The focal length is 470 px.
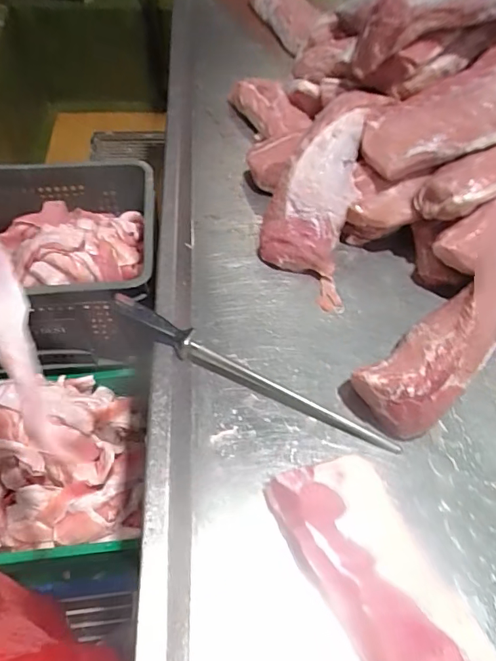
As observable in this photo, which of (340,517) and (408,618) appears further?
(340,517)

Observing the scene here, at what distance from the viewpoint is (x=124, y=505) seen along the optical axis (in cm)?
97.2

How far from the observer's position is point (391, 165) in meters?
0.759

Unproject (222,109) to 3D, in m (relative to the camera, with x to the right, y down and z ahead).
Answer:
(-0.059, -0.520, 1.115)

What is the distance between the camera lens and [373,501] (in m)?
0.523

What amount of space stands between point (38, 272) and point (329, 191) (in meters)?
0.575

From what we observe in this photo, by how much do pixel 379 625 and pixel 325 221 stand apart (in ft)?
1.821

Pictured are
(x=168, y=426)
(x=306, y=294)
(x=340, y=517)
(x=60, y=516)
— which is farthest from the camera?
(x=60, y=516)

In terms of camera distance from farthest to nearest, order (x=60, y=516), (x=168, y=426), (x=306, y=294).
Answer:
1. (x=60, y=516)
2. (x=306, y=294)
3. (x=168, y=426)

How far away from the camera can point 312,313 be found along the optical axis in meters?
0.736

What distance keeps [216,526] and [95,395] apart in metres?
0.570

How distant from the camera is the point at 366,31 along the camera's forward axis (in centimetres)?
90.2

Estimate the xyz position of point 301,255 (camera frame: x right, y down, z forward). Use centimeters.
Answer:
(8.5, -12.0, 75.8)

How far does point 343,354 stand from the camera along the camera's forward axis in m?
0.701

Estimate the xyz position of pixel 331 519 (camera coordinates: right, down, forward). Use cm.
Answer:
(8.8, 19.8, 49.8)

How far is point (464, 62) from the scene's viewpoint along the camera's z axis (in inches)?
36.03

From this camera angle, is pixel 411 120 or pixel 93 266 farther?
pixel 93 266

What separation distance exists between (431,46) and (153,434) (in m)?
0.858

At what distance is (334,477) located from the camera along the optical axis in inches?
20.94

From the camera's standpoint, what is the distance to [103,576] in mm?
996

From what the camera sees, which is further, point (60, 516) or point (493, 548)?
point (60, 516)

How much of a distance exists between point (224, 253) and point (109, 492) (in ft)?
1.781

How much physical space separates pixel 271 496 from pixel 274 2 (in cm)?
185.1
